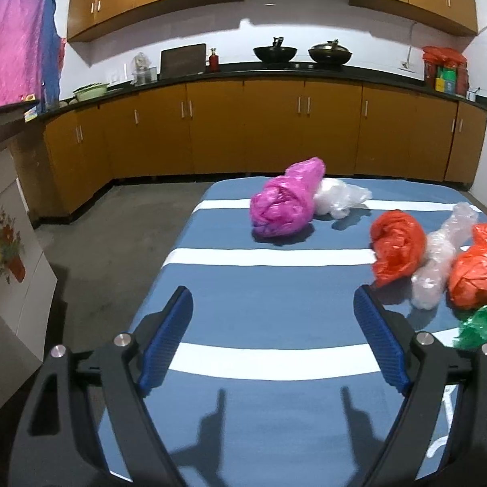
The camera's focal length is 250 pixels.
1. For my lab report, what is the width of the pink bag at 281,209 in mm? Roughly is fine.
71
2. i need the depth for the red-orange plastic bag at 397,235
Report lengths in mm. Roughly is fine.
229
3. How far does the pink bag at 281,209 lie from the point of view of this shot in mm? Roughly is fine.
292
